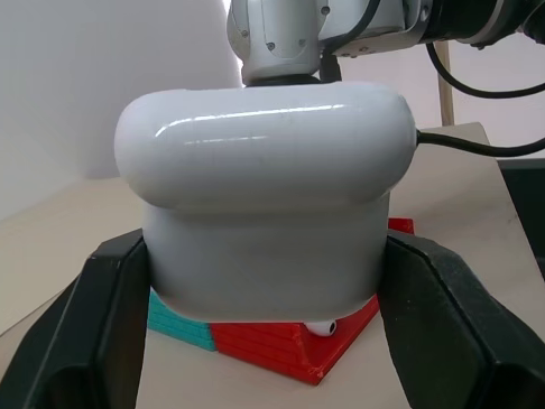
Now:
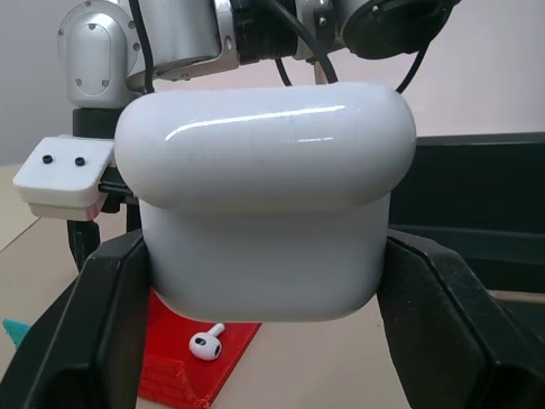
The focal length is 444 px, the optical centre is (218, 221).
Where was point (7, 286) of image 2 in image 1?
hidden
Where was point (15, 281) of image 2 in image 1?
hidden
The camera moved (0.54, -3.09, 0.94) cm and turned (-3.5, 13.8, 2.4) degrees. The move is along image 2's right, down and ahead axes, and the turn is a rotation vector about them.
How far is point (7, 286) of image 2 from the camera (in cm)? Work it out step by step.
In image 1: hidden, so can't triangulate
Depth by eye ≈ 38.4 cm
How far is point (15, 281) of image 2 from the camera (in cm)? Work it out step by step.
In image 1: hidden, so can't triangulate
Depth by eye ≈ 38.8 cm
